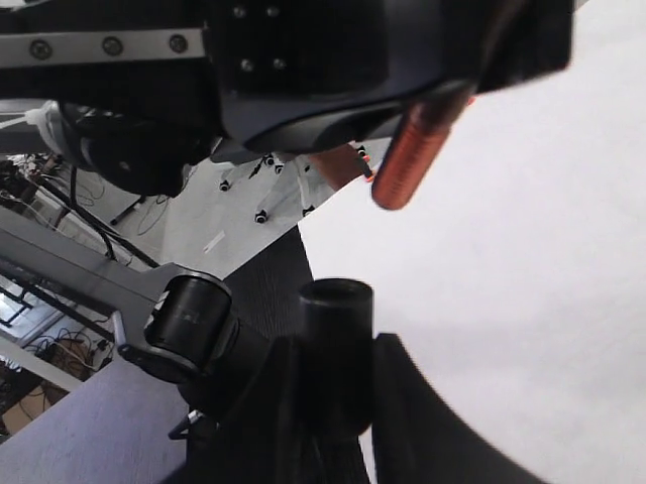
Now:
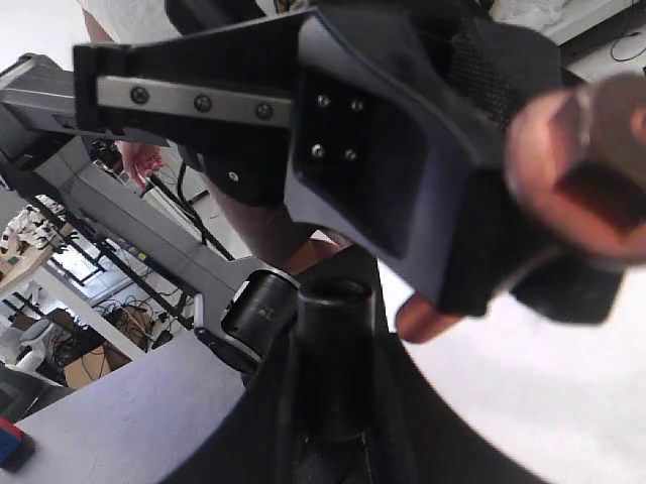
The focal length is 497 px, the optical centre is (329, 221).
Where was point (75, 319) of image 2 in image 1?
[6, 363]
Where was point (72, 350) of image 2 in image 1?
[7, 396]
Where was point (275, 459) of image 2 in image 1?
on the gripper
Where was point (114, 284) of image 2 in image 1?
[44, 320]
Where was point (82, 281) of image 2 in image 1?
[8, 322]
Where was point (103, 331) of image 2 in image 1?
[39, 370]
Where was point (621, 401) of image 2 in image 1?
[536, 343]
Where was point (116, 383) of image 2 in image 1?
[53, 420]
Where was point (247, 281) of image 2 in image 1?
[167, 290]
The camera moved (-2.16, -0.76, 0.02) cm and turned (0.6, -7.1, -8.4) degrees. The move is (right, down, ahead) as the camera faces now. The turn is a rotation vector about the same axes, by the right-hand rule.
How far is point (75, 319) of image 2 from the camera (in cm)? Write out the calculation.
Same point in image 1: (6, 363)
Lens distortion: small
With the camera's turn undone = (6, 363) rotated by (-0.6, 7.1, 8.4) degrees = (71, 317)
Shift in x = 71 − 75 = -4 px, too small to triangulate
Depth by eye ≈ 288.7 cm
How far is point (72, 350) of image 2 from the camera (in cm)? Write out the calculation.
Same point in image 1: (7, 396)
Lens distortion: small
With the camera's turn undone = (7, 396) rotated by (-0.6, 7.1, 8.4) degrees = (67, 348)
Shift in x = 67 − 72 = -5 px, too small to triangulate
Depth by eye ≈ 274.5 cm
